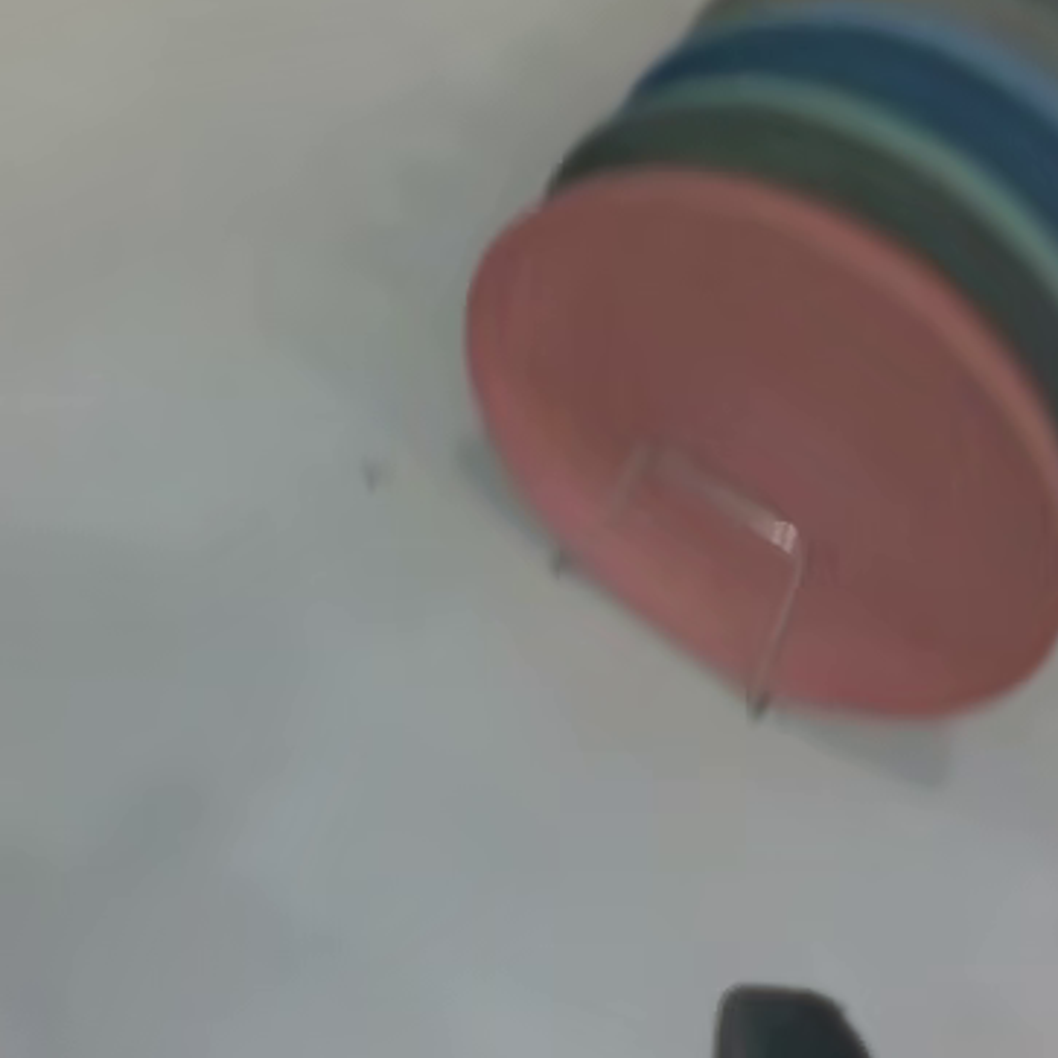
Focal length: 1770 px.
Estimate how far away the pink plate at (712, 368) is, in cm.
48.9
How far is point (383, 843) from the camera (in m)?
0.574
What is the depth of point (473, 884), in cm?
56.9
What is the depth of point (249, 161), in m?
0.678
